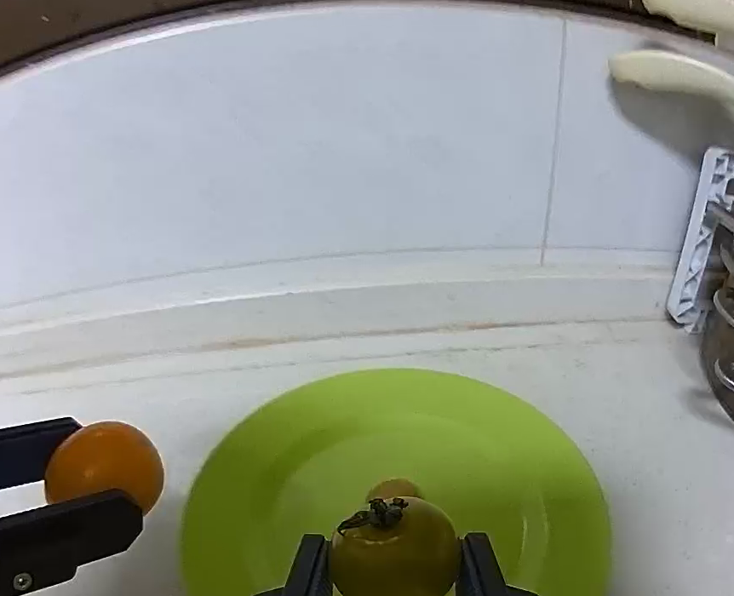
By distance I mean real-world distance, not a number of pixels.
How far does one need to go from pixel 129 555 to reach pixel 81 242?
24.4 centimetres

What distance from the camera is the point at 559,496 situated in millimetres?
250

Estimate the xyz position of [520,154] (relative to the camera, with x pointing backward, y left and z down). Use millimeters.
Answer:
(-366, -110, -109)

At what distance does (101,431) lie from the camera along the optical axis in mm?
134

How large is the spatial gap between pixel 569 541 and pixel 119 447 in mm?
209

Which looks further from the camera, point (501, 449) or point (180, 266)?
point (180, 266)

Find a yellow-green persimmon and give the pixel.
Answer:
(396,564)

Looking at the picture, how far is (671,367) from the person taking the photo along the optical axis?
36.8 centimetres

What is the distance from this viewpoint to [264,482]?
277 millimetres

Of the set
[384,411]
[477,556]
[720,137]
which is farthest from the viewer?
[720,137]

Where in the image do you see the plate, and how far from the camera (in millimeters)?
[258, 502], 266 millimeters

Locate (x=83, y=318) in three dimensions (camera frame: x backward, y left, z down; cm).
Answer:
(-39.1, 23.4, 0.7)

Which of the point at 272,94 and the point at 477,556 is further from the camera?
the point at 272,94

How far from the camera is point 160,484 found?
13.6cm

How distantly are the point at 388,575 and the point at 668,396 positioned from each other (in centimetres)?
32.6

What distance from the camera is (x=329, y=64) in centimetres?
32.8

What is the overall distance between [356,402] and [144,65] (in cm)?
27.2

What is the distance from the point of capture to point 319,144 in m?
0.355

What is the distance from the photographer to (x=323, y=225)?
387mm
